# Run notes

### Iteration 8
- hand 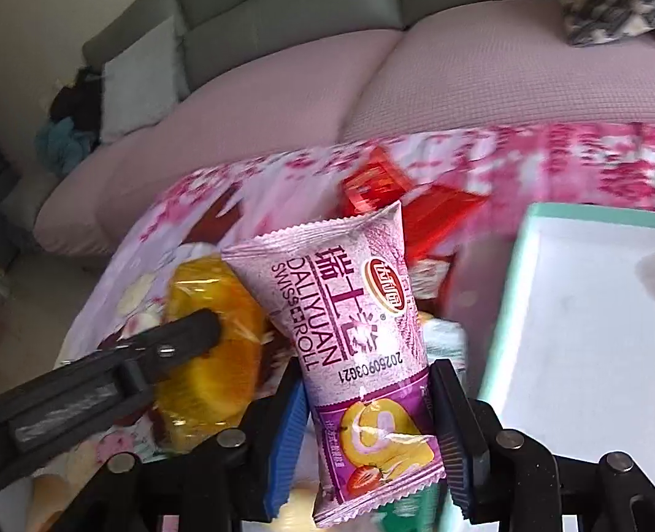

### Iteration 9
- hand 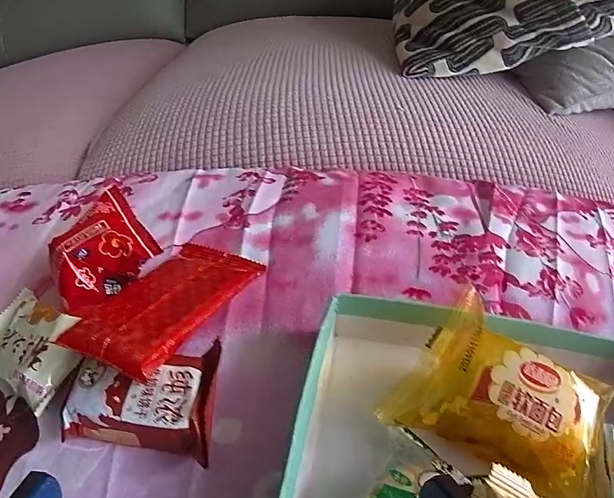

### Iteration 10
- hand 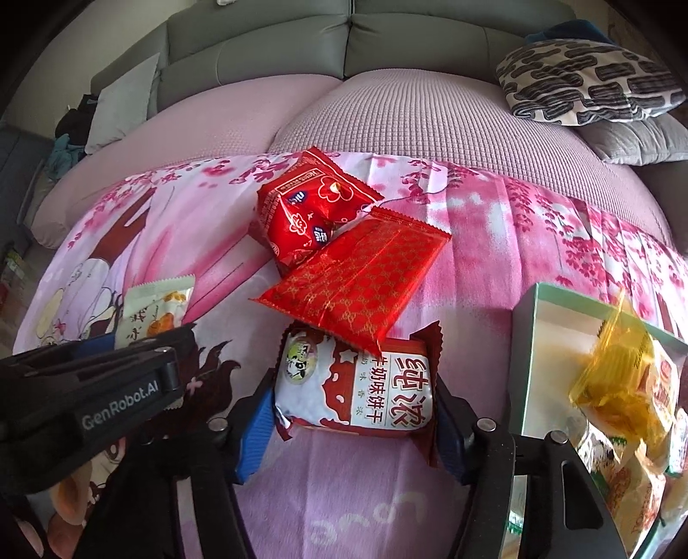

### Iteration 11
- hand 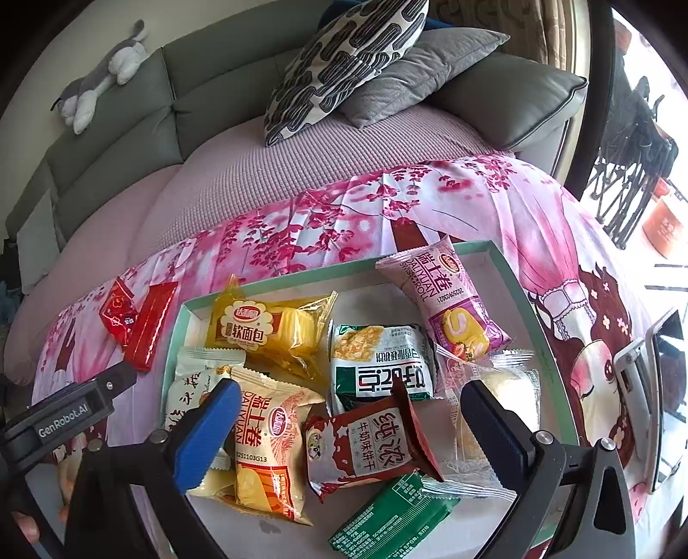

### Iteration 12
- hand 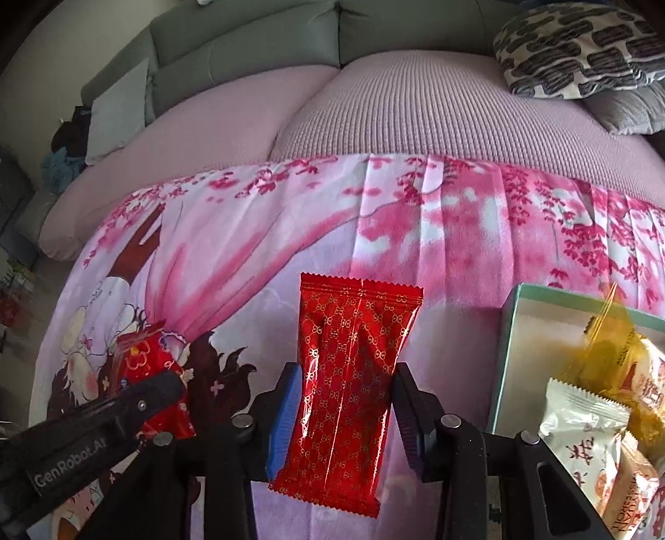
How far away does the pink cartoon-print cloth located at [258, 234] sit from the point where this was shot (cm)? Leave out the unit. 22
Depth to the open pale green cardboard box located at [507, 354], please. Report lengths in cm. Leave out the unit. 10
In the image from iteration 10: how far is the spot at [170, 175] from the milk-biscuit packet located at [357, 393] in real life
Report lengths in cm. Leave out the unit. 33
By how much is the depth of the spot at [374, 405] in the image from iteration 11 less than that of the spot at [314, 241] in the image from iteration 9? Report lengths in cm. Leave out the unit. 14
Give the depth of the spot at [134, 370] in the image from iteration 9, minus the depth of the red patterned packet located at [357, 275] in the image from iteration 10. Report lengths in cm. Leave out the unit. 5
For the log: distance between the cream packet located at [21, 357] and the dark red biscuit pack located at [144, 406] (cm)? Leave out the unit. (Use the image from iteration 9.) 8
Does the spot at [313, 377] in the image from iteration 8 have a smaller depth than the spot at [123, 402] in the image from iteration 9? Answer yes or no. yes
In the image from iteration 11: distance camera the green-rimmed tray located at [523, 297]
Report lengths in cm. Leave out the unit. 17
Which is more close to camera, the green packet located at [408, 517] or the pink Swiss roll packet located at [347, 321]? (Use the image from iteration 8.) pink Swiss roll packet
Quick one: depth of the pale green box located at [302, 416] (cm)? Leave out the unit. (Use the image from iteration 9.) 16
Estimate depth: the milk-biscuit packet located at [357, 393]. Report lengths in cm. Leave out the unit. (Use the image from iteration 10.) 10
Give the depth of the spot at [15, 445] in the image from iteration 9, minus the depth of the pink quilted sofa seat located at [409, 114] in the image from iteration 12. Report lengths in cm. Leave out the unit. -12
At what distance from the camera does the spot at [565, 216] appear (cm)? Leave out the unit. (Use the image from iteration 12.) 17
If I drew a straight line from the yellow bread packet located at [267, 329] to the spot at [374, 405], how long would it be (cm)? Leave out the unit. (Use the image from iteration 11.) 8
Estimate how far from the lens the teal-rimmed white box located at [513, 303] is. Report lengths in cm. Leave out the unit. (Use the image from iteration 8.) 20
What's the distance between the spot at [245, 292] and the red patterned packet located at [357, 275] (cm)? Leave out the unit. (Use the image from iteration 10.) 7
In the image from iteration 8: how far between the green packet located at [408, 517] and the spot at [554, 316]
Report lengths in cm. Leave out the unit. 15
